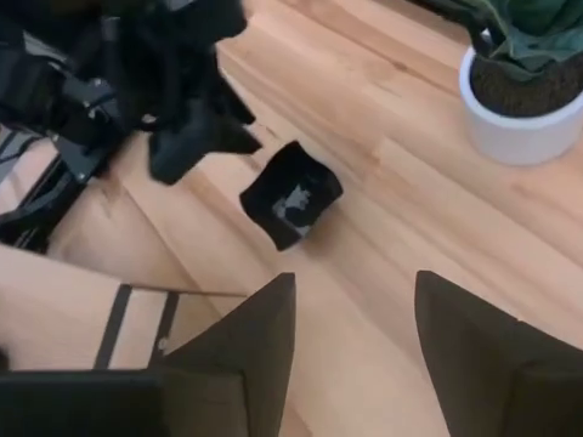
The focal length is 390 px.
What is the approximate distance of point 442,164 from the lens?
355 mm

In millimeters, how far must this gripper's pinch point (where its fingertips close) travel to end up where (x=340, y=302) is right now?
268

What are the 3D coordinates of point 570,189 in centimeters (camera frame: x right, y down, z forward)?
(22.7, -2.3, 30.1)

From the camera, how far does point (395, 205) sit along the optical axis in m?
0.37

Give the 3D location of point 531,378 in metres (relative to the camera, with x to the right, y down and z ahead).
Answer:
(0.035, 0.023, 0.054)

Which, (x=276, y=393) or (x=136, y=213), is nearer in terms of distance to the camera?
(x=276, y=393)

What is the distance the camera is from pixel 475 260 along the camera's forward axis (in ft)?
1.05

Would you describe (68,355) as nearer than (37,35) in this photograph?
No

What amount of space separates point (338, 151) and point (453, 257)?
0.16 meters

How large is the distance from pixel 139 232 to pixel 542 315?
1.496ft

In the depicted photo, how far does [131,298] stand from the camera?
0.25 m

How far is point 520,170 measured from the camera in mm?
322

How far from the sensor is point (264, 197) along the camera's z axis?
15.59 inches

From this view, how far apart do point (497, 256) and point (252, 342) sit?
1.006ft

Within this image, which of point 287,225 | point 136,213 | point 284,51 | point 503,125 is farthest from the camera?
point 136,213

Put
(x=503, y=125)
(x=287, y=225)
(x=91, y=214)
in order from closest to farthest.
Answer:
1. (x=503, y=125)
2. (x=287, y=225)
3. (x=91, y=214)

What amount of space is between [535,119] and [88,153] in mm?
551

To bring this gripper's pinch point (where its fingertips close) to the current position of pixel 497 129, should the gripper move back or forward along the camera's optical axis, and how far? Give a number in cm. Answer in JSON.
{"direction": "forward", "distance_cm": 16.9}

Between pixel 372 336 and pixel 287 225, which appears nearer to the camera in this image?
pixel 372 336

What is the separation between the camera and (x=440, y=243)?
0.34 meters

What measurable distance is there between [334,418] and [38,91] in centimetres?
48.7

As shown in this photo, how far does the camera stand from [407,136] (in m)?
0.38

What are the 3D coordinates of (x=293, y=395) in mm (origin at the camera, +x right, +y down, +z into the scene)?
(2, 165, 366)

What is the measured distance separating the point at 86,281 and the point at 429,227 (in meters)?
0.29

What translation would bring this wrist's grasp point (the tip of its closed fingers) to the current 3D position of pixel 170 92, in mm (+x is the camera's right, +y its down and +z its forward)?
(-100, -105, 166)

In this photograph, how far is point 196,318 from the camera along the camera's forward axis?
17.39 inches

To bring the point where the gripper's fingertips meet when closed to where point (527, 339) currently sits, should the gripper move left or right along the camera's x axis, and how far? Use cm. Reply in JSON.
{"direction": "right", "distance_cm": 2.2}
